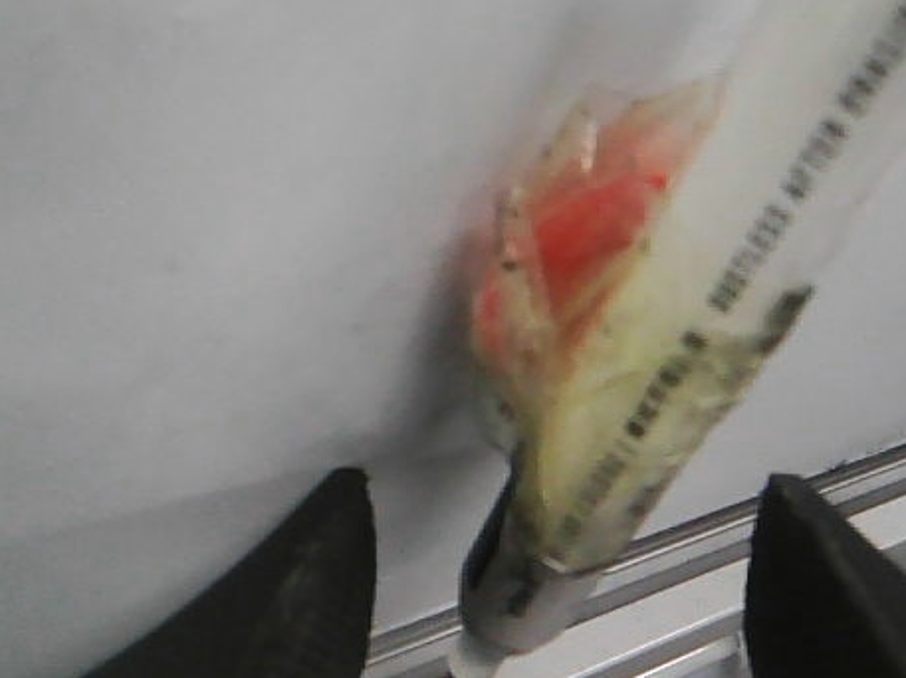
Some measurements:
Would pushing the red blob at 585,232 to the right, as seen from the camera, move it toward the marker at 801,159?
yes
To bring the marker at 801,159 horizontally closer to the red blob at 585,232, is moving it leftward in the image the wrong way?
no
